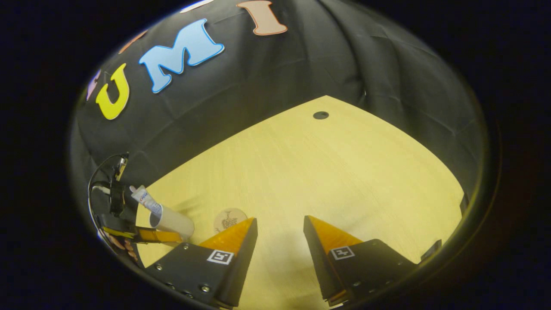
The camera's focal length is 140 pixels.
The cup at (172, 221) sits 21.7 cm from the camera.
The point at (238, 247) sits 8.4 cm from the camera.
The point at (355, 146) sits 30.9 cm from the camera.
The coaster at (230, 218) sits 27.5 cm from the camera.
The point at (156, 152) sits 50.6 cm from the camera.
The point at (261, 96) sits 52.6 cm from the camera.
